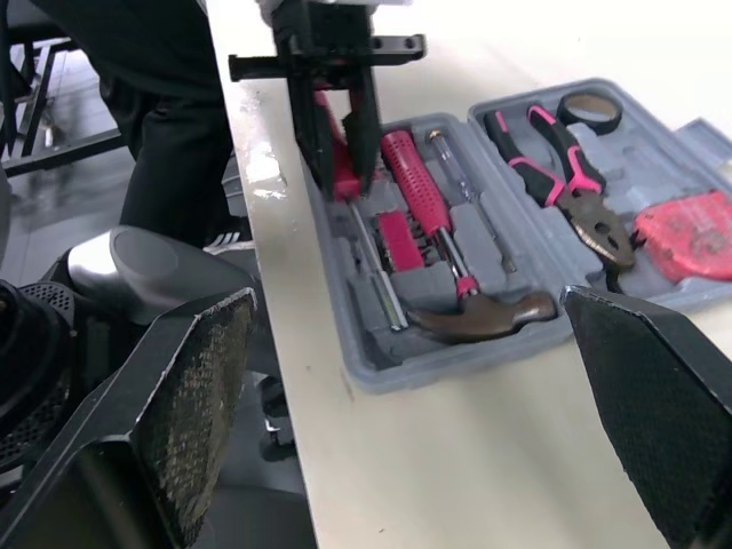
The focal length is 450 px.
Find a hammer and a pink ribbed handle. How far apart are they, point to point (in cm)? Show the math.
Hammer: at (484, 319), depth: about 22.5 cm
Pink ribbed handle: at (420, 191), depth: about 28.3 cm
Offset across the image: about 8.0 cm
Depth offset = 28.3 - 22.5 = 5.8 cm
Total distance = sqrt(offset across the image^2 + depth offset^2) = sqrt(8.0^2 + 5.8^2) = 9.9 cm
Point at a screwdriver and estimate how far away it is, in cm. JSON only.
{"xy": [453, 168], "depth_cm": 30.1}
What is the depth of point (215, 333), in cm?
7.8
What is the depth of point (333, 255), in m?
0.26
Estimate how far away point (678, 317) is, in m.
0.07
